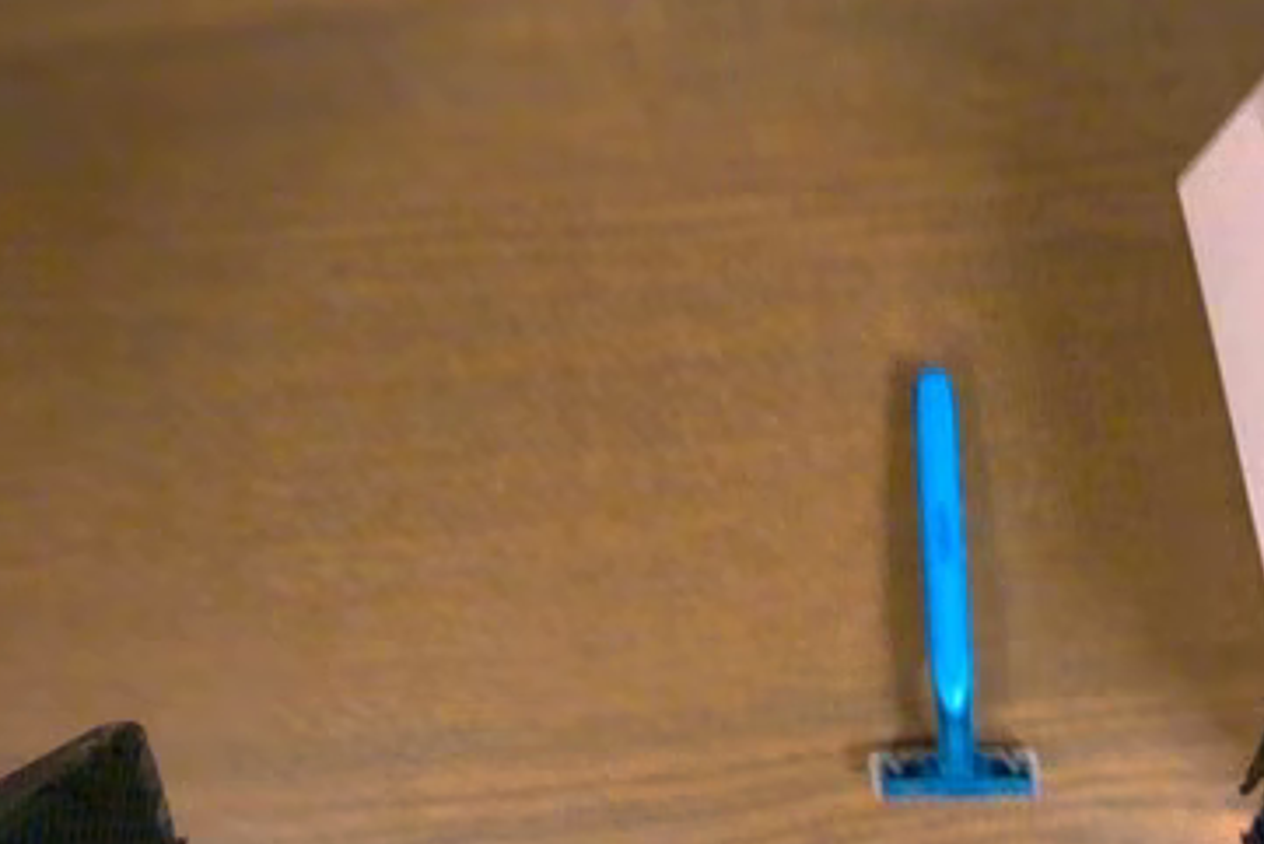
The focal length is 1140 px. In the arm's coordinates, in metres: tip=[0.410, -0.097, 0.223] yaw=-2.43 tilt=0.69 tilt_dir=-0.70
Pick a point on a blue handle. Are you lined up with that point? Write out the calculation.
Blue handle: at (936, 393)
Where the gripper would land if lowered straight down: (826, 677)
Gap right in the picture ≈ 0.033 m
Gap up in the picture ≈ 0.078 m
Picture right, in the arm's axes = (cos(yaw), sin(yaw)) = (cos(-2.43), sin(-2.43)) = (-0.757, -0.653)
Picture up, in the arm's axes = (-sin(yaw), cos(yaw)) = (0.653, -0.757)
Move = gap right × picture right + gap up × picture up = 0.033 × (-0.757, -0.653) + 0.078 × (0.653, -0.757) = (0.026, -0.081) m
Target = tip + move = (0.410, -0.097) + (0.026, -0.081) = (0.436, -0.178) m
Distance to move = √(0.026² + (-0.081)²) = 0.085 m
Lined up (within 0.02 m)? 0.085 ≥ 0.02, so no
